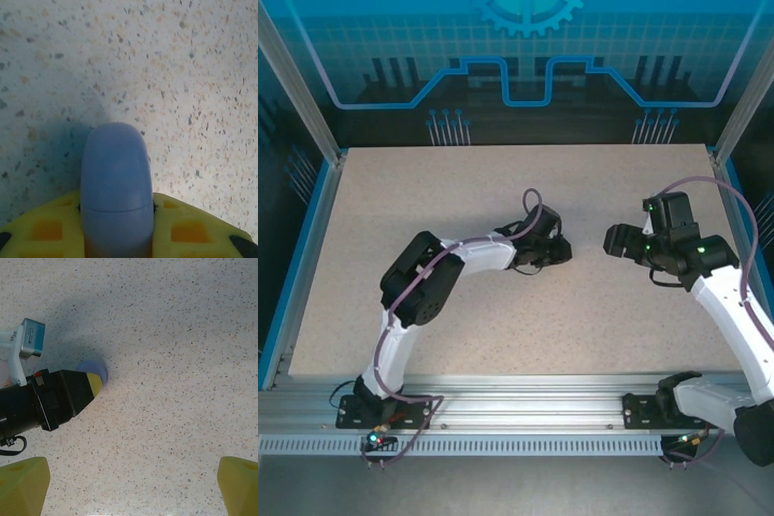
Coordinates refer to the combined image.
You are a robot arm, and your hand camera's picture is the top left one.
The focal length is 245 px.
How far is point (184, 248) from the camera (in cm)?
6.0
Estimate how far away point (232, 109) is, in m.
0.16
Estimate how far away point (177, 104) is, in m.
0.13
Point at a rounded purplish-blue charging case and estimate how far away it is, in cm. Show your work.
Pixel: (116, 186)
Edge pixels: (81, 194), (151, 192)
Apparent size = √((151 - 81)² + (194 - 192)²) = 70 px
Actual size ≈ 2.0 cm
Distance from the camera = focal length · actual size / apparent size = 245 · 2.0 / 70 = 7.0 cm
